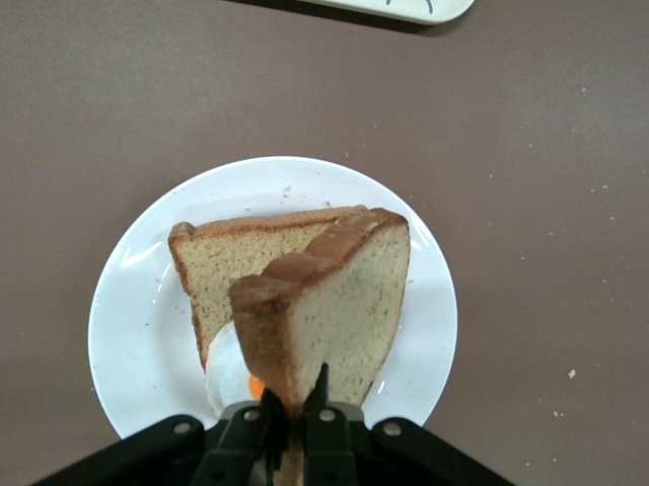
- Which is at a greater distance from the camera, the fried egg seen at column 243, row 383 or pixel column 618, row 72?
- pixel column 618, row 72
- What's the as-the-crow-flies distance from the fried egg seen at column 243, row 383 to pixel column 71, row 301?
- 15.7cm
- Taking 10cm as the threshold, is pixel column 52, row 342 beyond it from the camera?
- yes
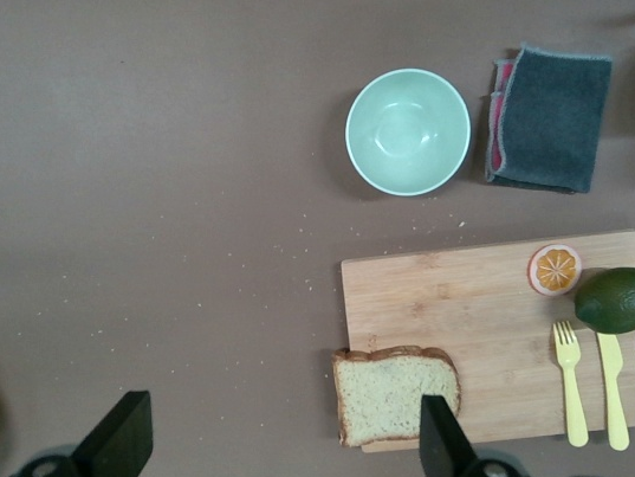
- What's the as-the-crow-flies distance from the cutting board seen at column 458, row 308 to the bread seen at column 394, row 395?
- 12.3cm
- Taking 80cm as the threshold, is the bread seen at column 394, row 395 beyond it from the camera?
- no
